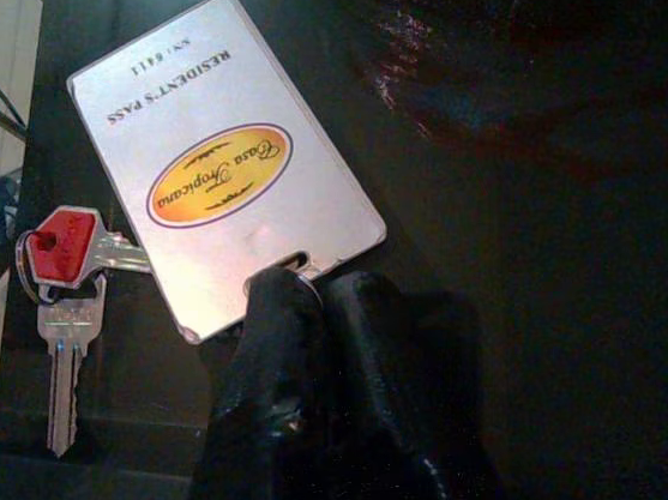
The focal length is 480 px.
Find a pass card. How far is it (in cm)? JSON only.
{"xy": [224, 162], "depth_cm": 12.5}
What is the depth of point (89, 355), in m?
0.14
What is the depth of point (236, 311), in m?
0.12
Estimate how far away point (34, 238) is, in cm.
12.7
